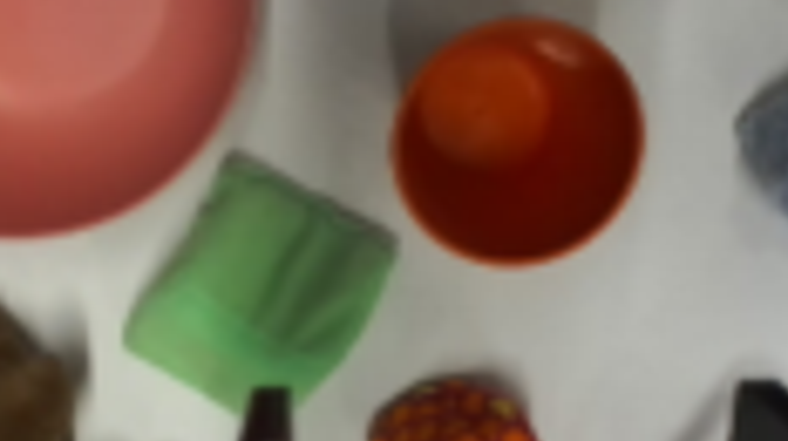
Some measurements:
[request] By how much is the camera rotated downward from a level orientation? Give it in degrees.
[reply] ~76°
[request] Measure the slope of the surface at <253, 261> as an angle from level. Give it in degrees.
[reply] ~39°
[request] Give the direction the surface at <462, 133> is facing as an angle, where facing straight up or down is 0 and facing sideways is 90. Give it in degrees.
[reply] ~2°
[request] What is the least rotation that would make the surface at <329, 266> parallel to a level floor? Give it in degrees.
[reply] ~40°
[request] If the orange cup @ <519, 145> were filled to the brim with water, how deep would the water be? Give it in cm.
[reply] ~7.7 centimeters
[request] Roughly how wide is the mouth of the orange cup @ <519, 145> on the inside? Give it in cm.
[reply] ~7.1 centimeters
